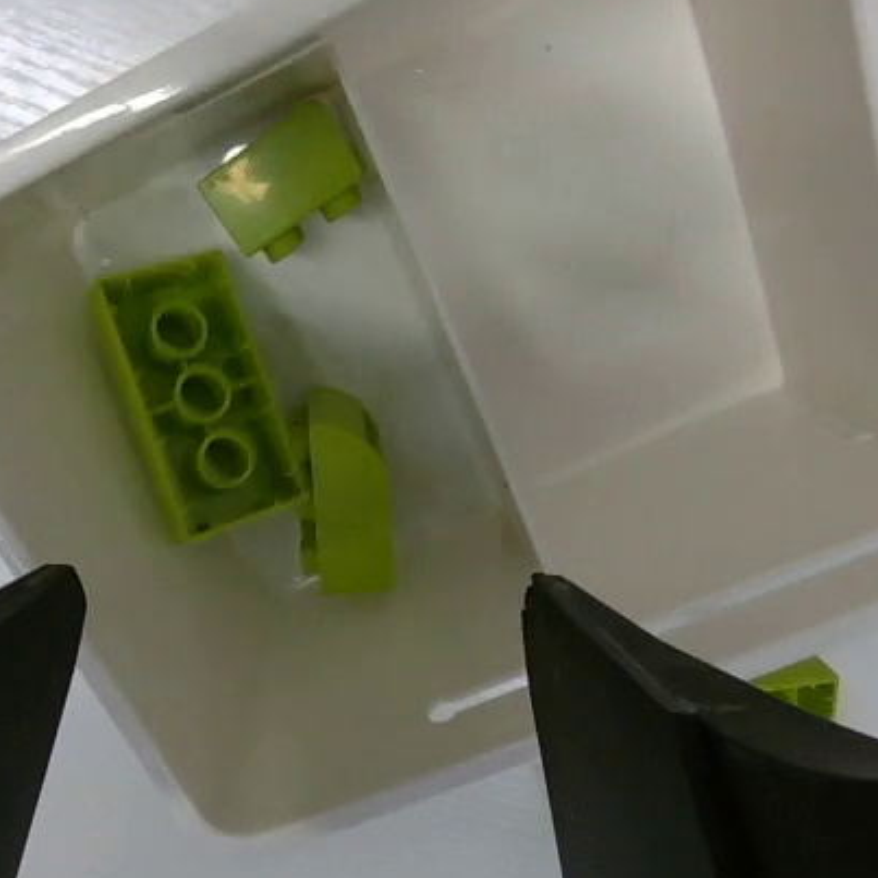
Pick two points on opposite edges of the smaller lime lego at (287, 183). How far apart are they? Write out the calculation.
Physical size ≈ 3.3 cm
Endpoints: (226, 227), (349, 141)
Size in pixels = √((349 - 226)² + (227 - 141)²) = 150 px
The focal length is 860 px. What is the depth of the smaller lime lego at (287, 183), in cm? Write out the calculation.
Distance = focal length × physical size / size in pixels = 860 × 3.3 / 150 = 18.9 cm
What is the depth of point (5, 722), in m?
0.115
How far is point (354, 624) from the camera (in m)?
0.235
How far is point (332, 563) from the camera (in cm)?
21.9
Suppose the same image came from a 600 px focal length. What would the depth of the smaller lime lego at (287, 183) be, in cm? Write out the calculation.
Distance = focal length × physical size / size in pixels = 600 × 3.3 / 150 = 13.2 cm
